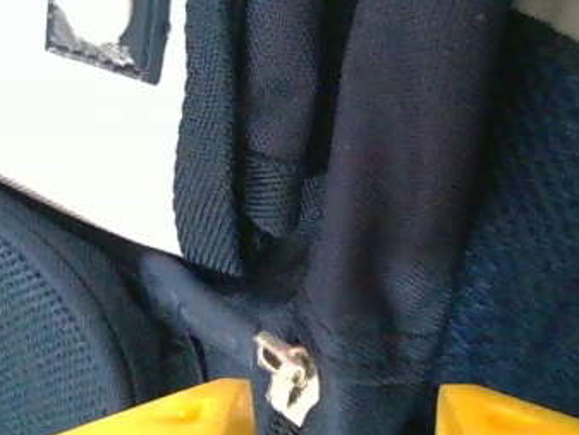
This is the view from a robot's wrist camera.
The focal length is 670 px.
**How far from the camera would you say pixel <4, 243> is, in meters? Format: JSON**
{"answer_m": 0.131}

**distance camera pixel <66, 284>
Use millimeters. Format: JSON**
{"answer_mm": 127}

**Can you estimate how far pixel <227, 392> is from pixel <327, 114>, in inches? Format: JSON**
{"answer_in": 1.6}

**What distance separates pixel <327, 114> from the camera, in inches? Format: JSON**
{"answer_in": 3.9}

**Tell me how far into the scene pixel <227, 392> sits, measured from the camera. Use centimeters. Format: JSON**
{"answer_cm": 8.9}

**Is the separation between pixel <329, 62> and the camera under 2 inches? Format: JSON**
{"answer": false}

